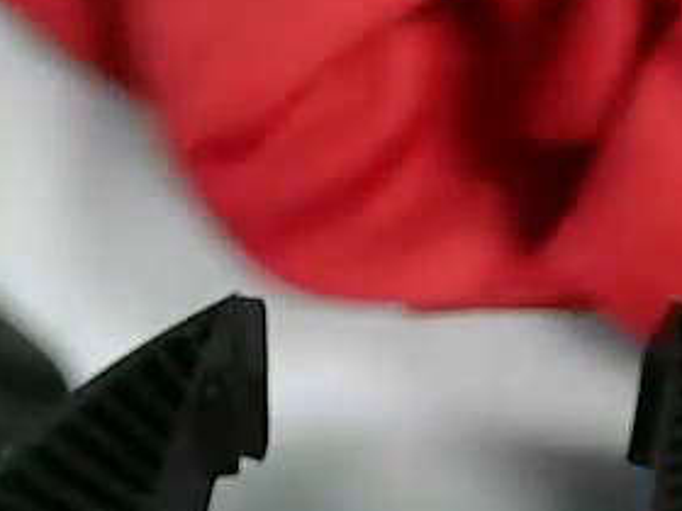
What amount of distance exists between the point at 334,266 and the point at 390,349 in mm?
23

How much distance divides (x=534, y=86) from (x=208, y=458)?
3.67 inches

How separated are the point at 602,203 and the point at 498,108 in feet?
0.08

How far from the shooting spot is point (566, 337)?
7.85 inches

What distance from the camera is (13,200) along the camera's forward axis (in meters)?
0.20

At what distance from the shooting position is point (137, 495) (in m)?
0.10

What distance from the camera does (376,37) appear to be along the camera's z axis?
0.18m

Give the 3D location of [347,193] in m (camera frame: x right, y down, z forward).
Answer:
(0.001, -0.011, 0.186)

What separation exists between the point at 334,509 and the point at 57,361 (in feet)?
0.19

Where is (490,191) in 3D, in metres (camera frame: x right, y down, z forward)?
(0.026, -0.011, 0.190)

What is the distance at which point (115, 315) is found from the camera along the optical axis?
205 millimetres

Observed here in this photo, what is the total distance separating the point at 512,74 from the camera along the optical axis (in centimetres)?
18.6

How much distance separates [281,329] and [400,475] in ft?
0.12

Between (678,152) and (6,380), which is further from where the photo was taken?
(6,380)

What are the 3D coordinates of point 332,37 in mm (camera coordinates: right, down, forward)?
(-1, -34, 171)

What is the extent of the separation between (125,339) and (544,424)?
79 millimetres

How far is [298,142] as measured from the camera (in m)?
0.18

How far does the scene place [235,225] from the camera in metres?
0.19

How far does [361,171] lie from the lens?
0.18 meters
